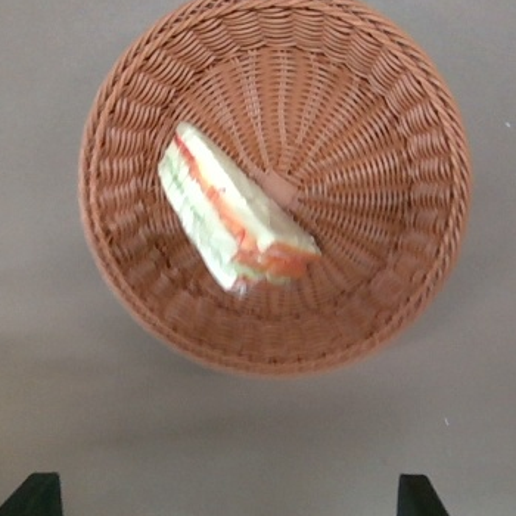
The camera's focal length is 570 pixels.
The photo shows the basket at column 391, row 115, relative to the sandwich at column 232, row 210, on the right.
The basket at column 391, row 115 is the target; the vertical direction the sandwich at column 232, row 210 needs to travel in the image is up.
